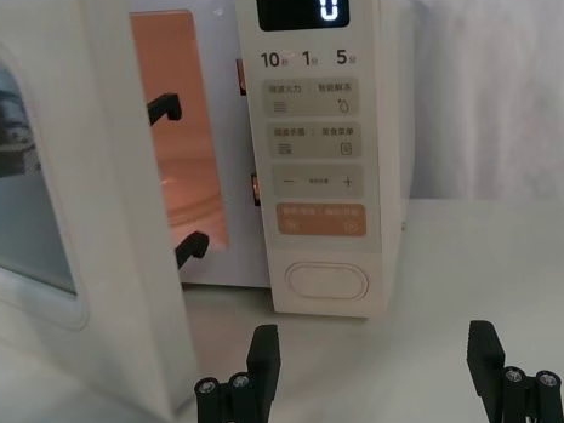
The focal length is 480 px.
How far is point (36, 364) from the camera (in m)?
0.32
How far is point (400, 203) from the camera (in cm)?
37.5
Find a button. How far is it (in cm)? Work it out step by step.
Position in the image: (309, 279)
Opposite edges: (286, 278), (368, 283)
Apparent span = sqrt((368 - 286)**2 + (283 - 278)**2) = 82 px
Actual span ~ 5.7 cm
Distance from the camera = focal length * actual span / apparent span = 480 * 5.7 / 82 = 33.4 cm
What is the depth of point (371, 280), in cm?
31.7
